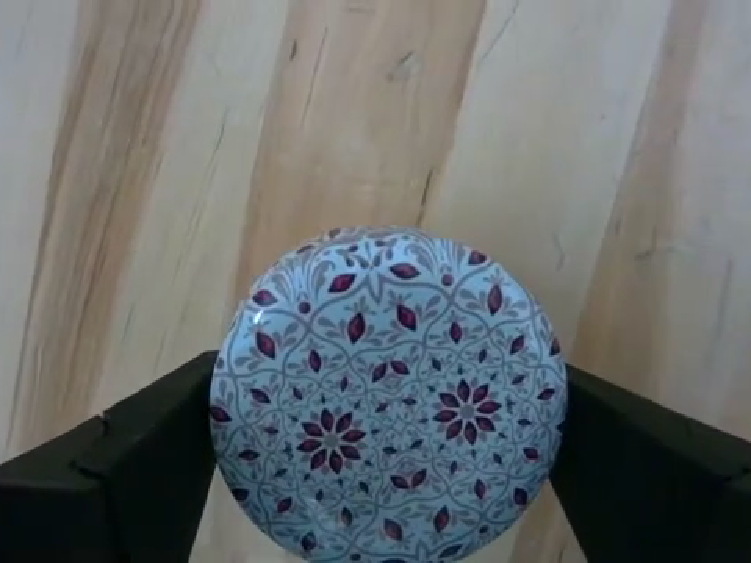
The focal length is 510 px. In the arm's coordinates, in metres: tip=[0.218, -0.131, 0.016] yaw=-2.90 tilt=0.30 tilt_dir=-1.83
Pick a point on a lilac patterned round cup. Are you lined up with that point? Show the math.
Lilac patterned round cup: pixel (387, 399)
Spot straight below the gripper: (378, 374)
Offset right in the image ≈ -0.005 m
Offset up in the image ≈ 0.003 m
Image right, in the arm's axes = (cos(yaw), sin(yaw)) = (cos(-2.90), sin(-2.90)) = (-0.971, -0.239)
Image up, in the arm's axes = (-sin(yaw), cos(yaw)) = (0.239, -0.971)
Move = offset right × image right + offset up × image up = -0.005 × (-0.971, -0.239) + 0.003 × (0.239, -0.971) = (0.006, -0.002) m
Target = tip + move = (0.218, -0.131) + (0.006, -0.002) = (0.224, -0.133) m
Distance to move = √(0.006² + (-0.002)²) = 0.006 m
Lined up (within 0.02 m)? 0.006 < 0.02, so yes
